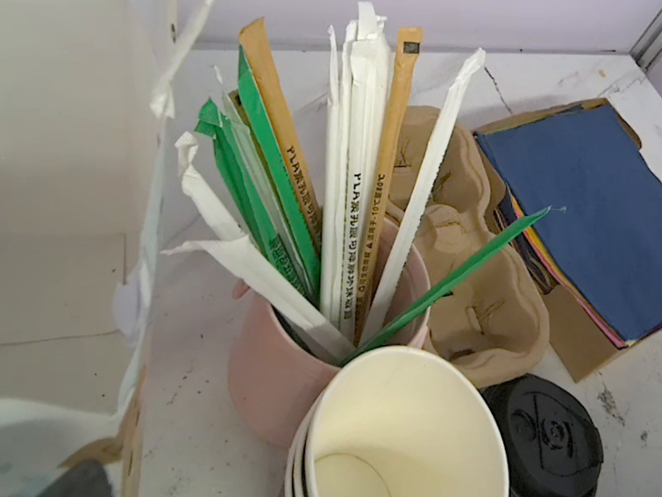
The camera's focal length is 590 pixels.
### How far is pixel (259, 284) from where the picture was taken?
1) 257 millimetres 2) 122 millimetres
1

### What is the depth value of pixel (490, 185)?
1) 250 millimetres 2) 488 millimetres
2

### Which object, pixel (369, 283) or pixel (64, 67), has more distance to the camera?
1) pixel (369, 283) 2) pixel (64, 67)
1

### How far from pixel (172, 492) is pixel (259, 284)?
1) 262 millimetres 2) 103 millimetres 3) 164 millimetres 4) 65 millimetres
3

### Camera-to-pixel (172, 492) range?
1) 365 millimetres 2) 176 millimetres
1

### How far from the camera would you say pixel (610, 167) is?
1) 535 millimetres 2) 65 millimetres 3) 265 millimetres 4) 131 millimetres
1

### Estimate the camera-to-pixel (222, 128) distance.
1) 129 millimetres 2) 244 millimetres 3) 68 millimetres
2

